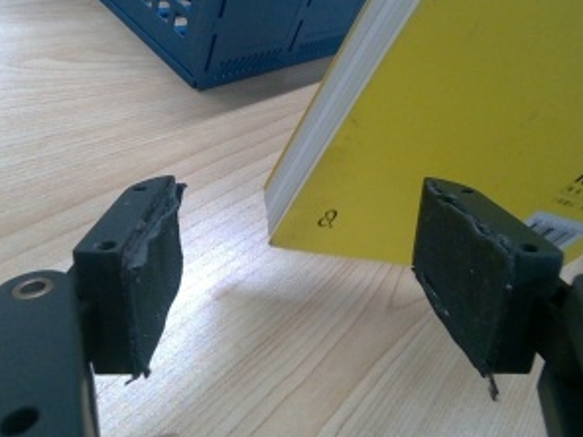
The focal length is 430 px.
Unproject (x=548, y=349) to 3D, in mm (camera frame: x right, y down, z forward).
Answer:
(45, 23, 76)

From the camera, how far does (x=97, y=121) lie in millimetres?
224

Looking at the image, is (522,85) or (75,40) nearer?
(522,85)

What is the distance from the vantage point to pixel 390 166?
15.0cm

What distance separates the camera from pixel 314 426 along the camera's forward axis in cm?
16.6

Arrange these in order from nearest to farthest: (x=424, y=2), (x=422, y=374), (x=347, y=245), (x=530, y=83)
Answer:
(x=424, y=2), (x=530, y=83), (x=347, y=245), (x=422, y=374)

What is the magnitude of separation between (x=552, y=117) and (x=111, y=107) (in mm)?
210

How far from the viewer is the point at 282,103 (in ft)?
0.977

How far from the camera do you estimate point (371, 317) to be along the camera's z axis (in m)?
0.209

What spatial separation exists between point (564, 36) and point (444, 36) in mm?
36

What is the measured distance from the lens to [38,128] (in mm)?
206

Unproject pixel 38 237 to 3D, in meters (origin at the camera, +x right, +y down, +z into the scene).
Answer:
(-0.105, 0.008, 0.171)

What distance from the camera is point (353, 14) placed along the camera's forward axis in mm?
346

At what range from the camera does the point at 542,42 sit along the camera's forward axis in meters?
0.125

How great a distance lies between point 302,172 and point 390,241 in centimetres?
5.3

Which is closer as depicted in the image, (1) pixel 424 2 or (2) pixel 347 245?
(1) pixel 424 2

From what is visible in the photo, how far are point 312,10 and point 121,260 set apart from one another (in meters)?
0.279

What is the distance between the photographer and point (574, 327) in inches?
2.73

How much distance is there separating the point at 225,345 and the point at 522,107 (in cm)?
13.8

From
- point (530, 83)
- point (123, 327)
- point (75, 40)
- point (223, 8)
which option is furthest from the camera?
point (75, 40)

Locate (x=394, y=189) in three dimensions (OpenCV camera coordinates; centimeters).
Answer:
(3.7, -1.0, 15.8)

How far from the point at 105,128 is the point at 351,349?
16.7 centimetres

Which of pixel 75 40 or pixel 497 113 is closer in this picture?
pixel 497 113
